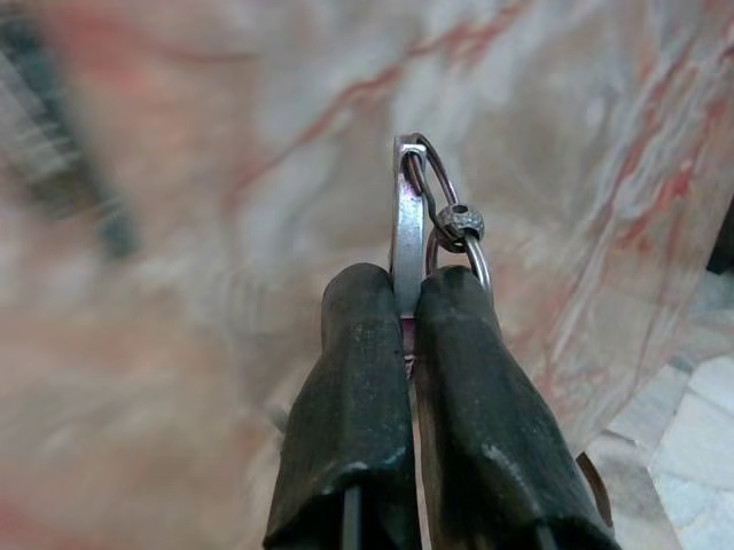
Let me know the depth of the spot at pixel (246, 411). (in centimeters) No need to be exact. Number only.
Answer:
23
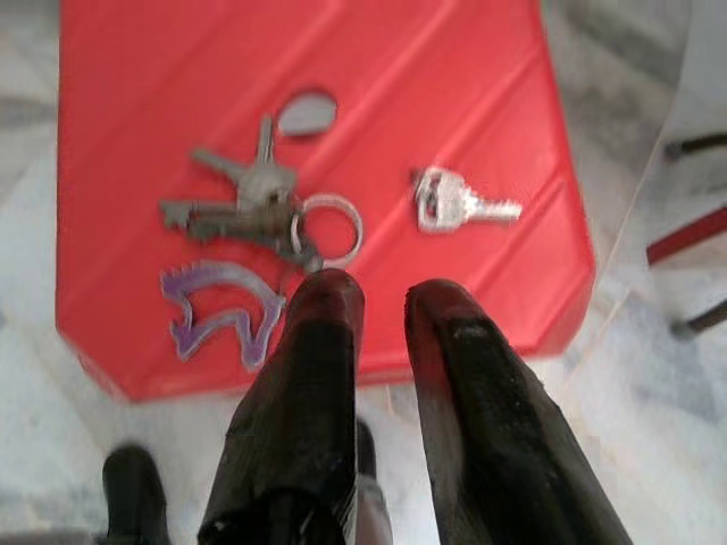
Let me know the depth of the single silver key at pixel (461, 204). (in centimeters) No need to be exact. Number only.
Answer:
21
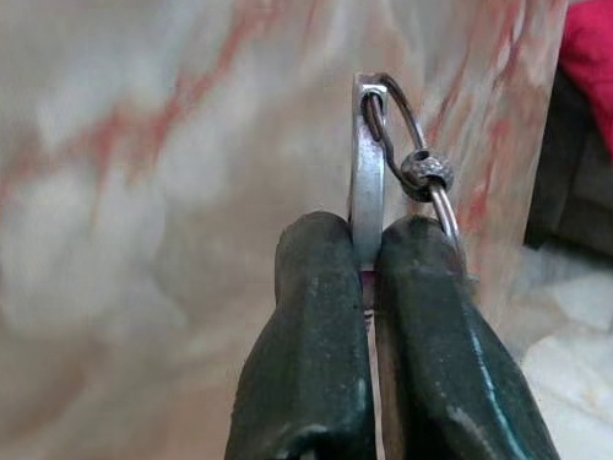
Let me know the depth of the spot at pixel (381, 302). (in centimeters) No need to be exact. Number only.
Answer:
8
